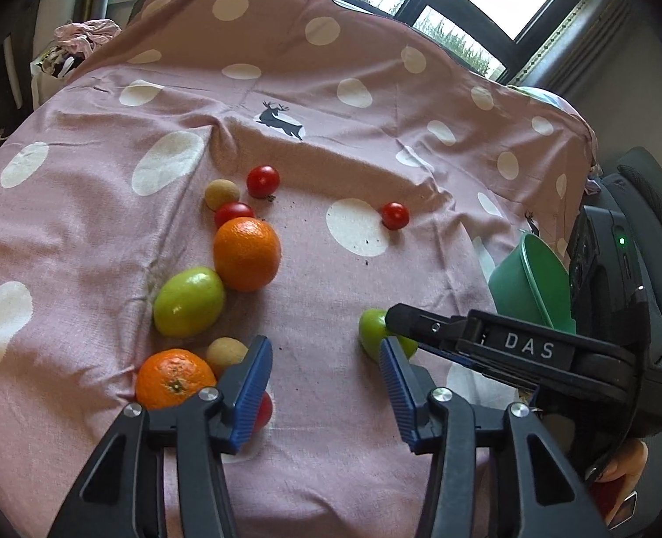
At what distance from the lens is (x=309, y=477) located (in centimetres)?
11.3

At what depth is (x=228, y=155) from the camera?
0.209 m

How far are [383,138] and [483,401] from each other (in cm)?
37.3

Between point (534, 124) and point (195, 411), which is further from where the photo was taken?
point (534, 124)

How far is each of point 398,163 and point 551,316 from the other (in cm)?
30.3

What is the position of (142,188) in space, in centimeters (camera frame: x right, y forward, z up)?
(-14.1, 16.0, 6.1)

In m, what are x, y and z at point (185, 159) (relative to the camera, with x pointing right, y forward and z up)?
(-0.110, 0.172, 0.084)

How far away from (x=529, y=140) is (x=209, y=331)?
740 mm

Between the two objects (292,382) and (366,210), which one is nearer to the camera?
(292,382)

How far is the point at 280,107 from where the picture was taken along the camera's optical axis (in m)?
0.315

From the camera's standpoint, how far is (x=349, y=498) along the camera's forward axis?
98 mm

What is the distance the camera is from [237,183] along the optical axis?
0.705ft

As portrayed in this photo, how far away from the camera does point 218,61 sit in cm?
33.2

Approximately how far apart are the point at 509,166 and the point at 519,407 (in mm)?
625

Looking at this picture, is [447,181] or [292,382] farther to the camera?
[447,181]

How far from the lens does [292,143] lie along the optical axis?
0.230 metres

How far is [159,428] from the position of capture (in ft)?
0.193

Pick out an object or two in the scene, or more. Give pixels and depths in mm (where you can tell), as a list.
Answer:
- red fruit (265, 410)
- small brown fruit (224, 352): 124 mm
- larger orange (247, 255): 142 mm
- small red tomato (233, 213)
